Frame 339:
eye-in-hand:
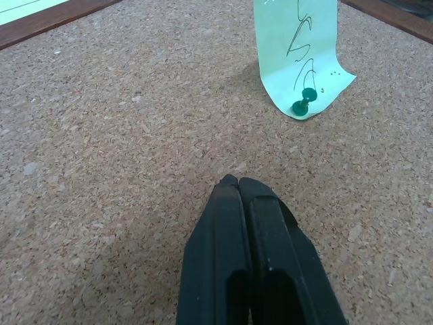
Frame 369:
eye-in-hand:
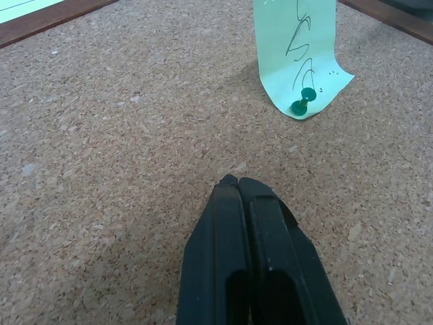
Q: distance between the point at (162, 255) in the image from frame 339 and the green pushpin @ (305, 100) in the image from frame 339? About 90 mm.
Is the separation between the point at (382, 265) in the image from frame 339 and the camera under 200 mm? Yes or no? Yes.
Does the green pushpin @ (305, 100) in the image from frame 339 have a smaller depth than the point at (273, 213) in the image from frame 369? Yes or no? No.
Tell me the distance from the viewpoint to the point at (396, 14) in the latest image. About 174 mm.
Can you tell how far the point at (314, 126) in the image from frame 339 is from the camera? About 123 mm.
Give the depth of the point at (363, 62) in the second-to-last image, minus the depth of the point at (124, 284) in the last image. 64 mm.
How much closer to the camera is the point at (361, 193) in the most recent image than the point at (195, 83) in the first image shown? 28 mm.
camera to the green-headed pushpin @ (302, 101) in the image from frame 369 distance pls About 122 mm.
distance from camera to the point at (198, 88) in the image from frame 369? About 132 mm.
